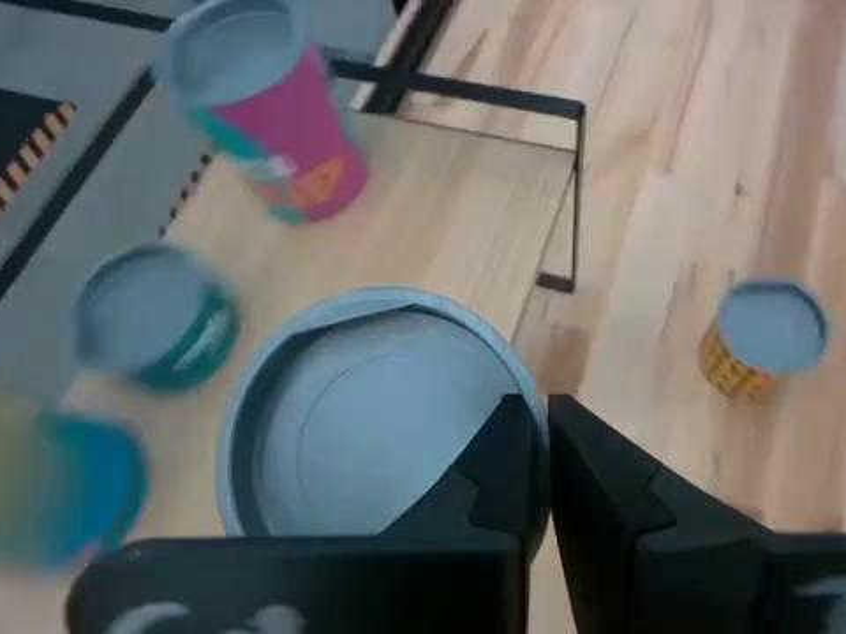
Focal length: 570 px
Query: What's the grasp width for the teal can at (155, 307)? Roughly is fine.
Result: 0.07 m.
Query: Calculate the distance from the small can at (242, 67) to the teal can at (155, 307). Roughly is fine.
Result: 0.11 m.
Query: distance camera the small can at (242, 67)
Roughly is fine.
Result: 0.23 m.
